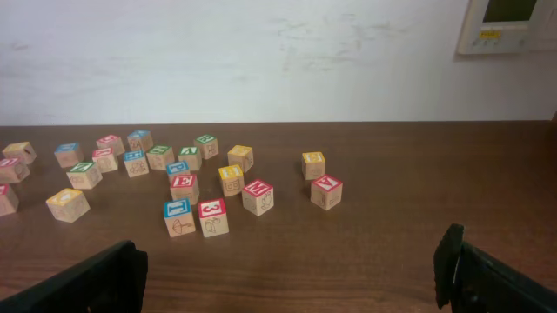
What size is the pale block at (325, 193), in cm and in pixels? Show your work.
Actual span: about 4.4 cm
Edge pixels: (324, 208), (328, 176)
Span in pixels = sqrt((328 - 324)^2 + (208 - 176)^2) = 32 px
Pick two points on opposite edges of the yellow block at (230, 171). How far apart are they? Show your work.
Actual span: about 3.0 cm
Edge pixels: (220, 174), (241, 169)
Span in pixels = sqrt((241 - 220)^2 + (174 - 169)^2) = 22 px
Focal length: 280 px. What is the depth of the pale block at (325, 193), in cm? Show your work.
Distance = focal length * actual span / span in pixels = 280 * 4.4 / 32 = 38.5 cm
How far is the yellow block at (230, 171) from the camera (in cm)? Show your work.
Distance = focal length * actual span / span in pixels = 280 * 3.0 / 22 = 38.2 cm
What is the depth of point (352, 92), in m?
0.593
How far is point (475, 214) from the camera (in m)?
0.355
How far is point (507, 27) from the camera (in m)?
0.515
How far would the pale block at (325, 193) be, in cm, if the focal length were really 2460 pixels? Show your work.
Distance = focal length * actual span / span in pixels = 2460 * 4.4 / 32 = 338.2 cm
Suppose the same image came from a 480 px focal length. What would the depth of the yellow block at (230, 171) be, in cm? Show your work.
Distance = focal length * actual span / span in pixels = 480 * 3.0 / 22 = 65.5 cm
